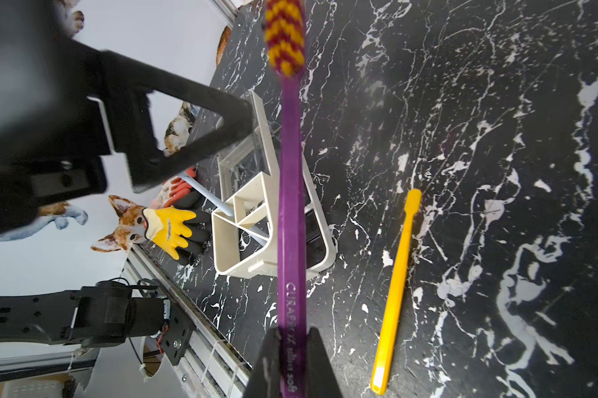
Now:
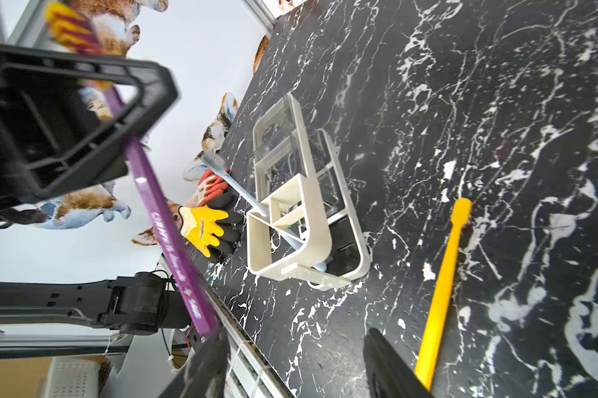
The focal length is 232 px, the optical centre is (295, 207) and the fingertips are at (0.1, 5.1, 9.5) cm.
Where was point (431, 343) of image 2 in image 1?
[390, 323]
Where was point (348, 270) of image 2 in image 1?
[315, 262]
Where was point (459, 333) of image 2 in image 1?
[414, 312]
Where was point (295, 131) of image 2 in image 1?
[258, 128]
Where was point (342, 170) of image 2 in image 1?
[307, 165]
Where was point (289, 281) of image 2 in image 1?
[260, 278]
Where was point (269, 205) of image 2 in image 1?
[234, 204]
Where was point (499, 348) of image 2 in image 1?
[446, 322]
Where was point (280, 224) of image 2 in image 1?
[244, 223]
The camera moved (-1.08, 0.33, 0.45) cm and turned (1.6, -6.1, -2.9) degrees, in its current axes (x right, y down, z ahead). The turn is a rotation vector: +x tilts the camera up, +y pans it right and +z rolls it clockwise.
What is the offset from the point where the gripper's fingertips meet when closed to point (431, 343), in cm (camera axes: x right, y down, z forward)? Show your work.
Match in image 1: (390, 323)
Lens distortion: small
Corrected for the turn = (390, 323) rotated by (-1.6, 6.1, 2.9) degrees = (415, 343)
Parallax in x = 415 - 431 = -16 px
Pixels from centre = 415 - 295 = 120 px
Depth = (focal length * move right - pixels from centre * move ahead) / parallax = (232 * (-1.08) - 120 * 0.45) / (-16) = (-250.56 - 54) / (-16) = -304.56 / (-16) = 19.0 cm
Right of the camera ~ 11.2 cm
Down from the camera ~ 10.4 cm
Offset = (right, down, depth) - fingertips = (11.2, 10.4, 19.0) - (0.1, 5.1, 9.5) = (11.1, 5.3, 9.5) cm
Is that point where the fingertips would close? no
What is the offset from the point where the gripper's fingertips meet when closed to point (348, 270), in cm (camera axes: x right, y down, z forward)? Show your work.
Match in image 1: (315, 262)
Lens distortion: small, but non-square pixels can throw off triangulation
Depth by eye ~ 26.6 cm
Right of the camera ~ 6.1 cm
Down from the camera ~ 6.7 cm
Offset = (right, down, depth) - fingertips = (6.1, 6.7, 26.6) - (0.1, 5.1, 9.5) = (6.0, 1.6, 17.1) cm
Is that point where the fingertips would close? no
